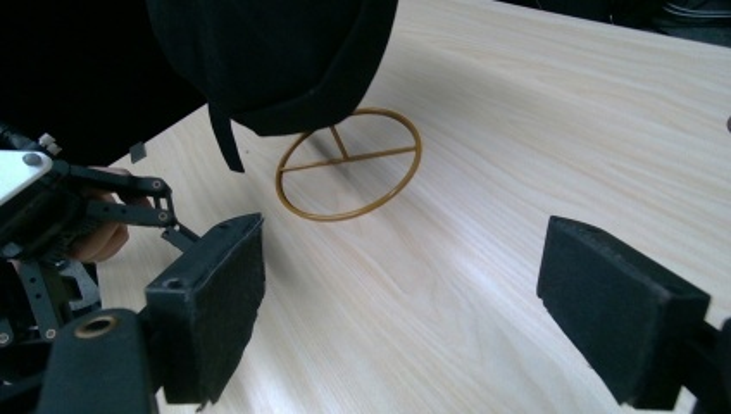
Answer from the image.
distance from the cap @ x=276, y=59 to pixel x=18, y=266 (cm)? 19.2 cm
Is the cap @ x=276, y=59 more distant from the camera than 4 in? Yes
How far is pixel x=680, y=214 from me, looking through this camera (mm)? 255 mm
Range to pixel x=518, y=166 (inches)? 12.7 in
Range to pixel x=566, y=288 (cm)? 8.7 cm
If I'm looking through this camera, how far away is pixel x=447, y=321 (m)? 0.259 m
